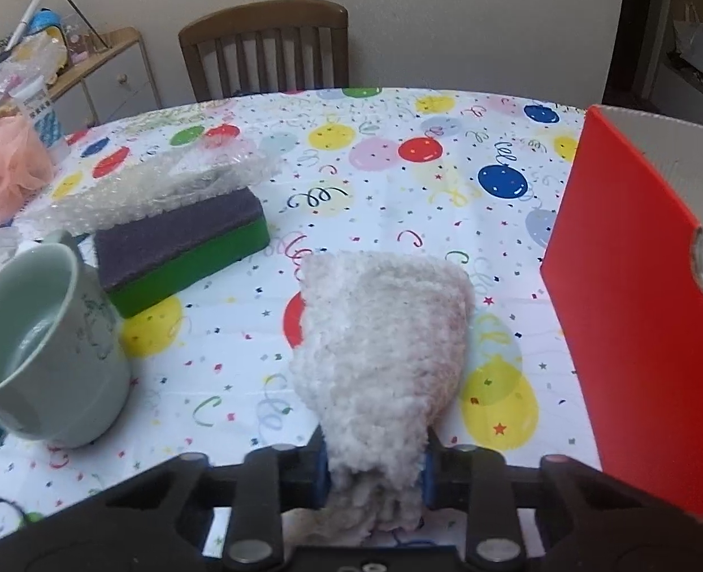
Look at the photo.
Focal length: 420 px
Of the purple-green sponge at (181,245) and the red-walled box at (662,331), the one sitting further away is the purple-green sponge.
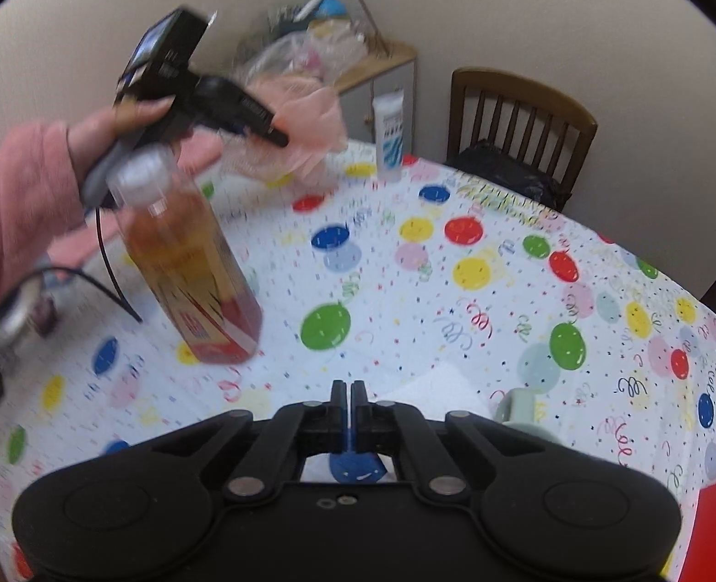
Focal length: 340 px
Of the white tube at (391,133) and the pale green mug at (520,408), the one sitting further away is the white tube.
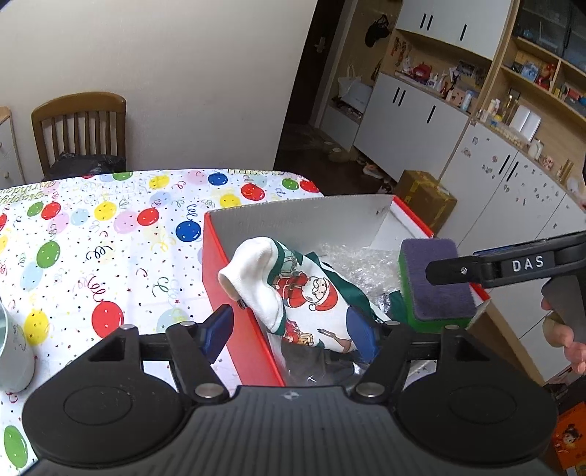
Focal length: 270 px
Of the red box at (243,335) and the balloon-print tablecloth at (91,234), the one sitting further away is the balloon-print tablecloth.
